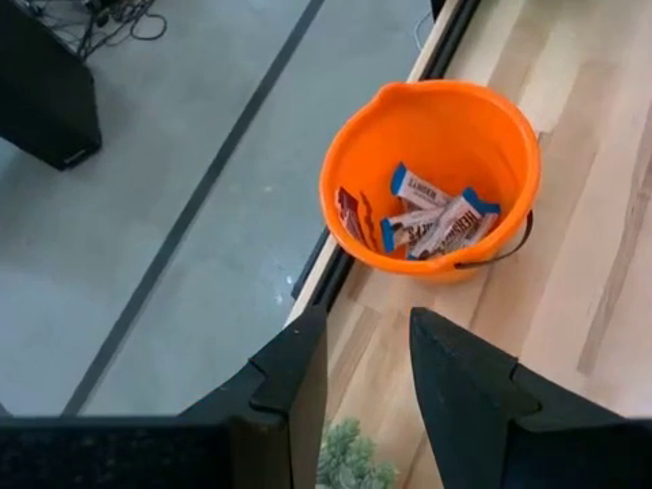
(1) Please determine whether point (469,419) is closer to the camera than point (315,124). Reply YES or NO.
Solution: YES
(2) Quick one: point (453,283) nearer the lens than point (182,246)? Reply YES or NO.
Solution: YES
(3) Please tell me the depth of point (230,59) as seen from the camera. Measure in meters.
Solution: 2.02
